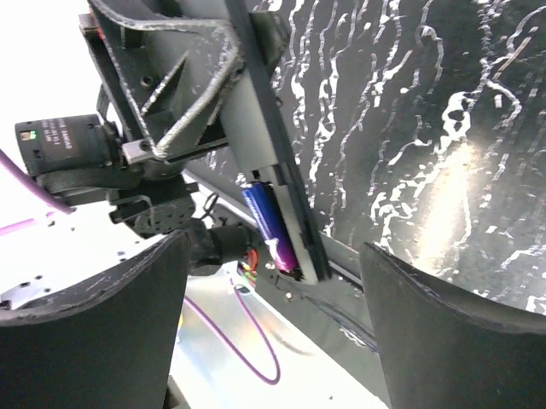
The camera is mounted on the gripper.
1. What is the depth gap between the gripper fingertips and the battery located at [258, 196], along the approach direction only? Report lengths in millimeters. Just the number.
17
2. My fingers vs the battery located at [258, 196]: how far apart, left to right? Report lengths in millimeters.
left: 6
